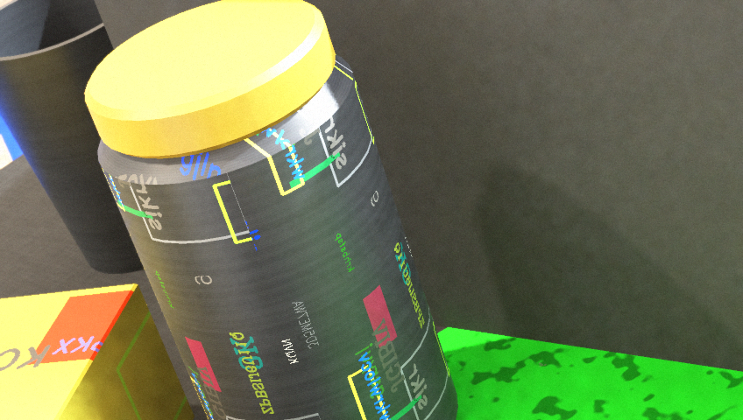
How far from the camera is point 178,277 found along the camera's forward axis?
0.45m

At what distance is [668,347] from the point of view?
505 mm

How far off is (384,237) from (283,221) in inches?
1.47

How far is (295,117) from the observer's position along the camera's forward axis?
1.424ft

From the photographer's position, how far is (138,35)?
473 mm

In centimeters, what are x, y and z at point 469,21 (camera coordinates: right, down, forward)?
(2.8, -5.5, 47.4)

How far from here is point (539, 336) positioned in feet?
1.75

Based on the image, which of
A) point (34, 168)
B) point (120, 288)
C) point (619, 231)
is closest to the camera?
point (619, 231)

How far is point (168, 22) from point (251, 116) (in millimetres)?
65

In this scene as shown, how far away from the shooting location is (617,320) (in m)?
0.51

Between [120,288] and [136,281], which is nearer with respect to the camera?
[120,288]

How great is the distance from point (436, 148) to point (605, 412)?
96 mm

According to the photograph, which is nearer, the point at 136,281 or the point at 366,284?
the point at 366,284

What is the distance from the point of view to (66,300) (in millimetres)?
530

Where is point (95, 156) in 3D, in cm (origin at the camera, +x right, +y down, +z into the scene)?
(-10.5, -2.0, 62.2)

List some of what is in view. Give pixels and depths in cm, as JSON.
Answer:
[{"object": "jar", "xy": [267, 218], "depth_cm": 43.5}]

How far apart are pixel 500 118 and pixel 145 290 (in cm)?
20.5

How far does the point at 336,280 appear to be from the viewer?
1.479 feet
